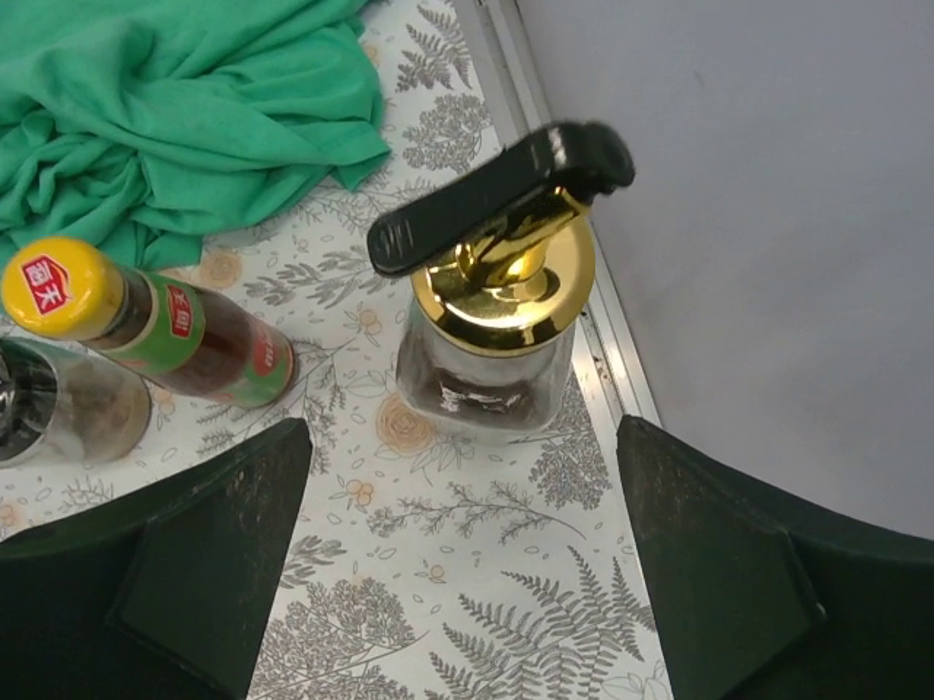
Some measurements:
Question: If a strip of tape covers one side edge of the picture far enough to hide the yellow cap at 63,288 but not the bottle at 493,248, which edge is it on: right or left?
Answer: left

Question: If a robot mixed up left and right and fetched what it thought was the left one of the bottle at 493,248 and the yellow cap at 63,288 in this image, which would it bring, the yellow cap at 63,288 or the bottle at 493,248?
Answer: the bottle

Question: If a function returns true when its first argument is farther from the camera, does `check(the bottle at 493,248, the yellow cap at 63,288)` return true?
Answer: no

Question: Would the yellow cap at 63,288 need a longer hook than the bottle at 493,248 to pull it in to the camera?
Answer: yes

